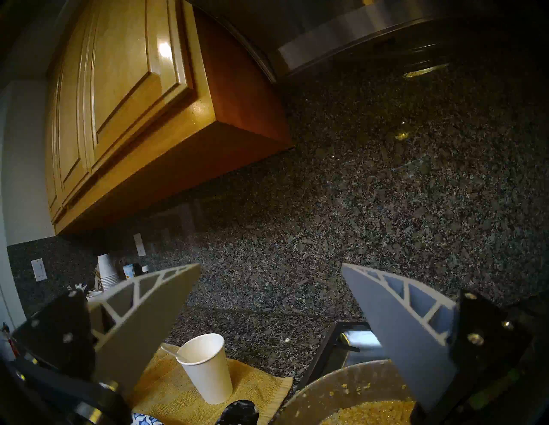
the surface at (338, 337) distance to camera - 41.0 cm
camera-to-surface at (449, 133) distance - 35.5 cm
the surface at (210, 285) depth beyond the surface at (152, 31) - 45.1 cm
